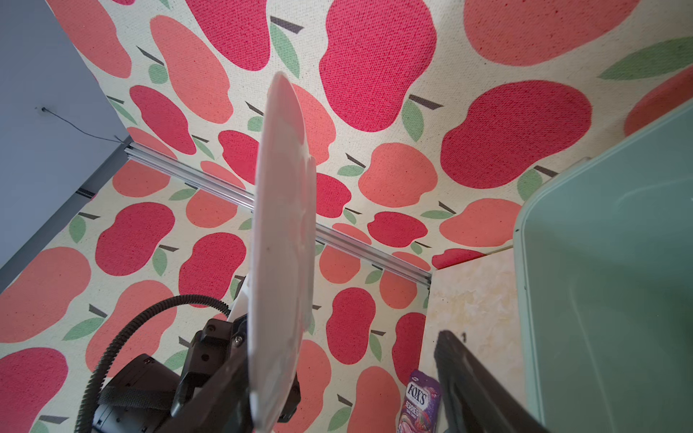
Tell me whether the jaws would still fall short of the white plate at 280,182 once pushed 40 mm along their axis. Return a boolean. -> false
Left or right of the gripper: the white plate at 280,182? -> left
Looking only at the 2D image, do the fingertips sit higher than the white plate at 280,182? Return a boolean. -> false
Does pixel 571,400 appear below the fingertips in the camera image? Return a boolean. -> true
